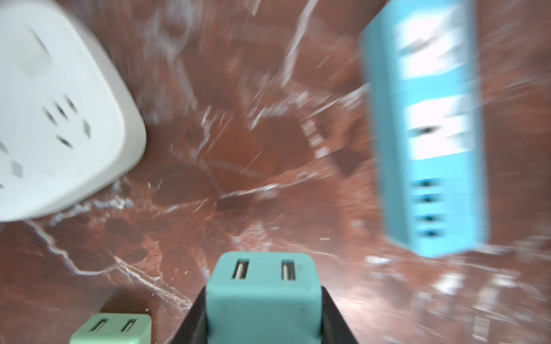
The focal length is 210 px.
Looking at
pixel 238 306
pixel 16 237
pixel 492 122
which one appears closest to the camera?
pixel 238 306

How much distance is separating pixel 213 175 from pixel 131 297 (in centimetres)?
10.1

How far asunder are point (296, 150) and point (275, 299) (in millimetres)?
108

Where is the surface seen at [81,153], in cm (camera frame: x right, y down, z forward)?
(-10.8, -0.9, 11.5)

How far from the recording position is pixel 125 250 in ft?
0.483

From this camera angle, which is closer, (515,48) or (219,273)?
(219,273)

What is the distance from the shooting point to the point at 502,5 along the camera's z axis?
0.588ft

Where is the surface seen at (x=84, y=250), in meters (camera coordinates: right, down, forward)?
(-0.134, 0.051, 0.144)

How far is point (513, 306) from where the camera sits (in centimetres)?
18.9

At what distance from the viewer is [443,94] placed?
0.141 meters

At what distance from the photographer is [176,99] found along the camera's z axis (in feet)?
0.490

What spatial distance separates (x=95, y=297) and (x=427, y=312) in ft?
0.844

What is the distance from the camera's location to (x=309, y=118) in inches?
6.36

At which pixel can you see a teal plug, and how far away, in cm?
(264, 305), 6.9 cm

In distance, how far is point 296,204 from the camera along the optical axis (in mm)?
162

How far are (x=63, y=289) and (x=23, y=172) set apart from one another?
0.273 feet

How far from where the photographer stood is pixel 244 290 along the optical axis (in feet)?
0.227

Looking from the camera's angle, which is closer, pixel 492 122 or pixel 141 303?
pixel 141 303
